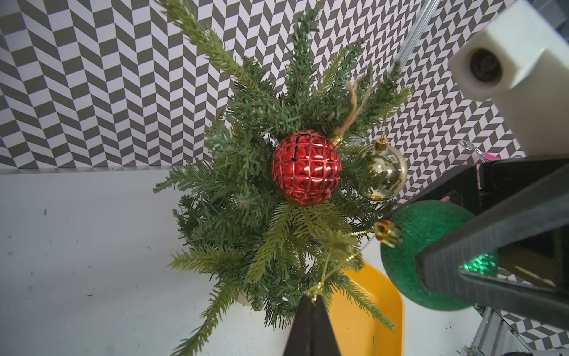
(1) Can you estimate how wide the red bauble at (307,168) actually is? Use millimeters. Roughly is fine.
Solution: 52 mm.
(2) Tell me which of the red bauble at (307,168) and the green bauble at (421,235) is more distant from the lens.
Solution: The red bauble.
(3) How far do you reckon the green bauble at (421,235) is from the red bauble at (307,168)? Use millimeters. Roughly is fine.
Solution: 78 mm.
